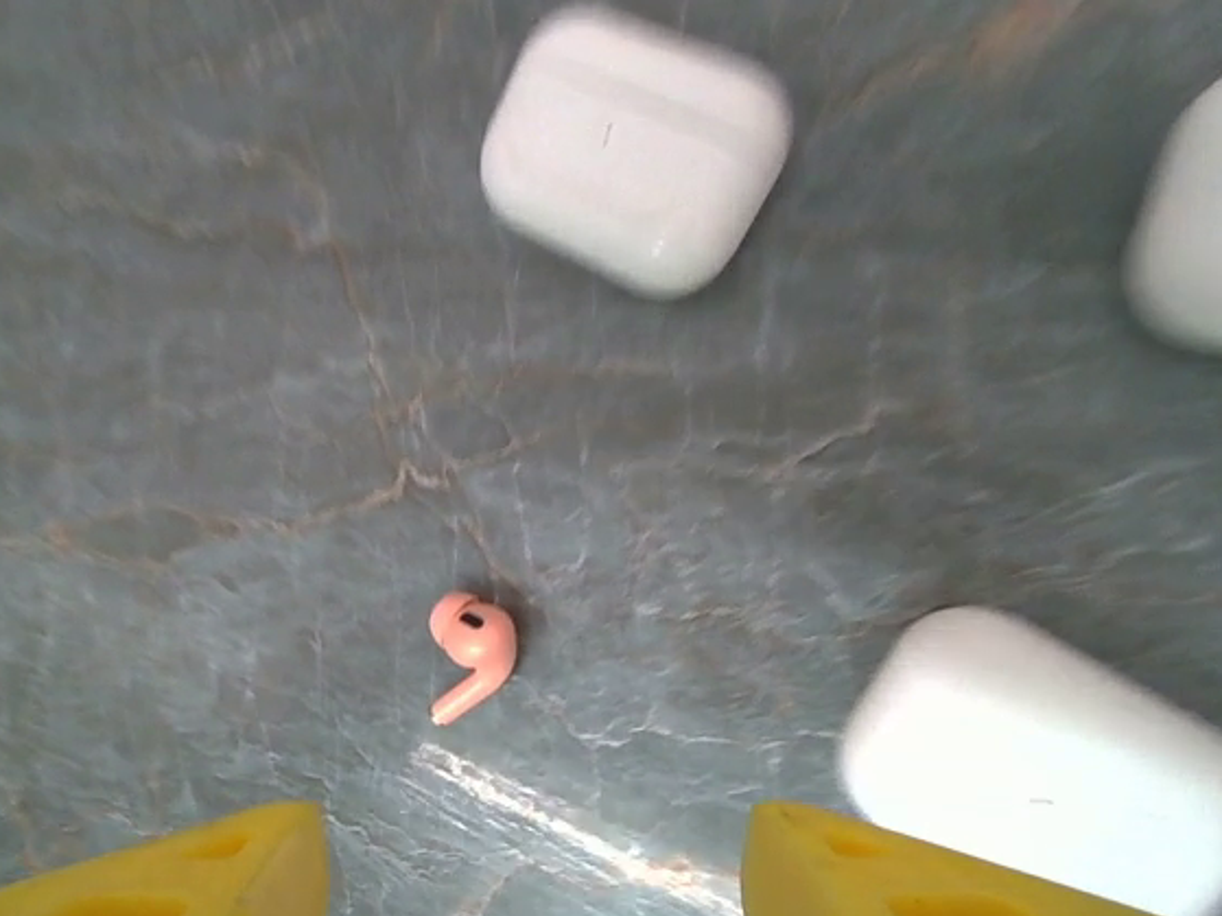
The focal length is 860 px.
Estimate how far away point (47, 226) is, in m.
0.256
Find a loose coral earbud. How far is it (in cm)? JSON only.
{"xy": [475, 652], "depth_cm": 18.8}
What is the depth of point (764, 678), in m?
0.174
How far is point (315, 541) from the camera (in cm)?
21.8
